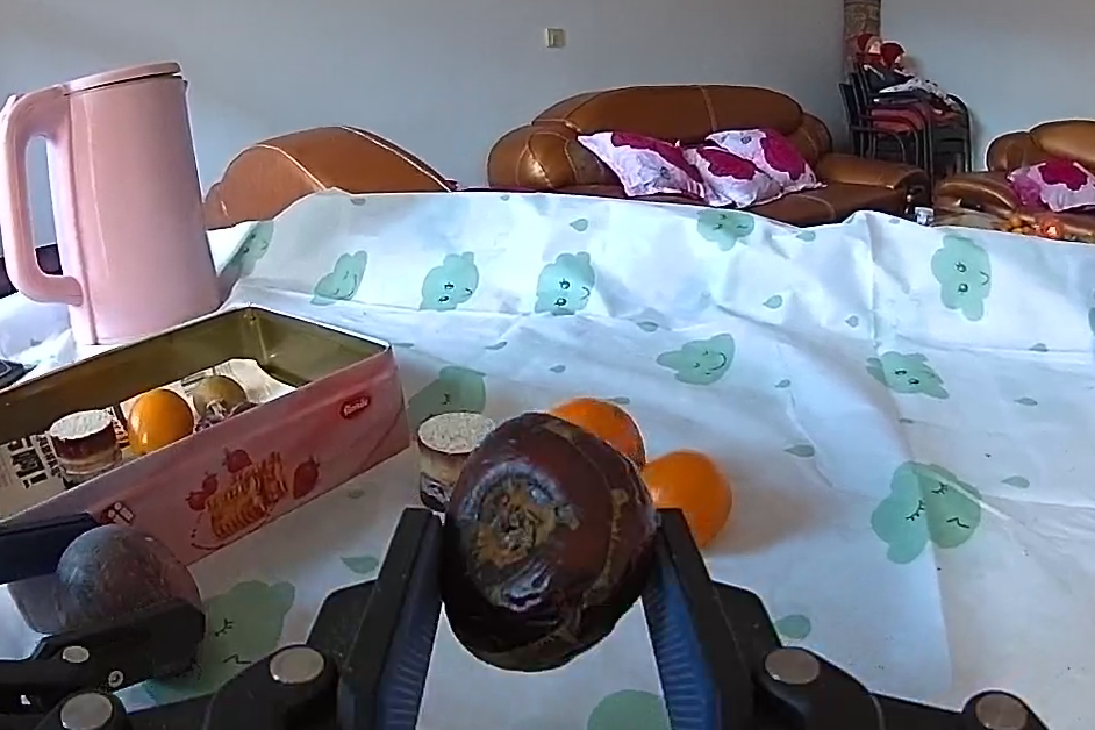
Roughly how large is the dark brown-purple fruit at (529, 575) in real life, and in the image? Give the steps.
True size: about 4.0 cm
Endpoints: (486, 663), (599, 437)
Apparent size = sqrt((599 - 486)^2 + (663 - 437)^2) = 253 px
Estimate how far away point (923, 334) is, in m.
0.416
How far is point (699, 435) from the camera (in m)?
0.325
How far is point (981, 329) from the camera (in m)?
0.402
